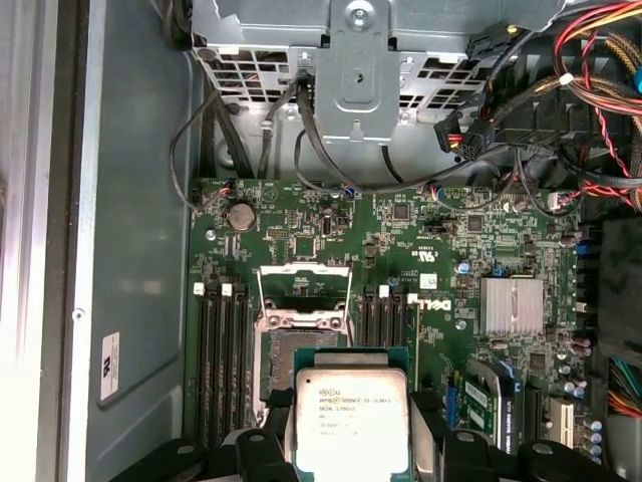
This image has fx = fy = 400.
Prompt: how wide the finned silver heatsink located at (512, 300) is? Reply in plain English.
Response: Something like 0.05 m.

